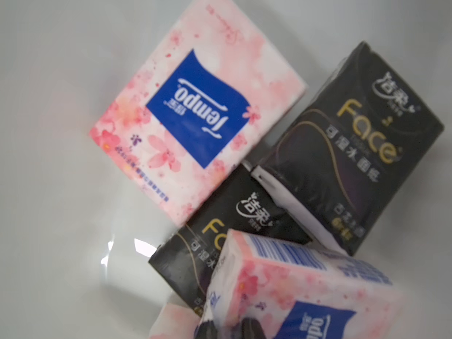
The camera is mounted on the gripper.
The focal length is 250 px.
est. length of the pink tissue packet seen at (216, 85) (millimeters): 72
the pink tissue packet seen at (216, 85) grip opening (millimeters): 50
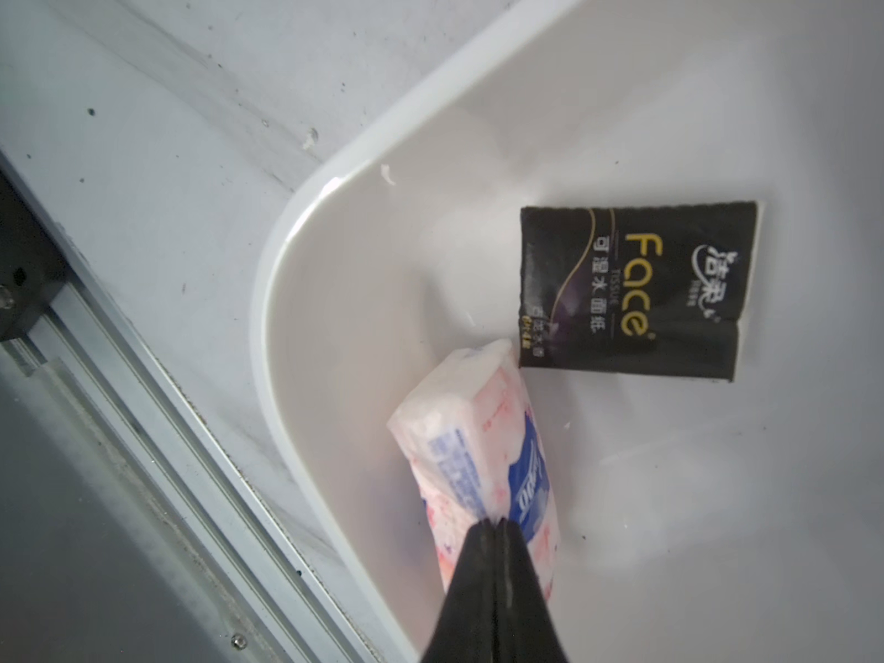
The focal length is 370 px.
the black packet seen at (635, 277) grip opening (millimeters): 60
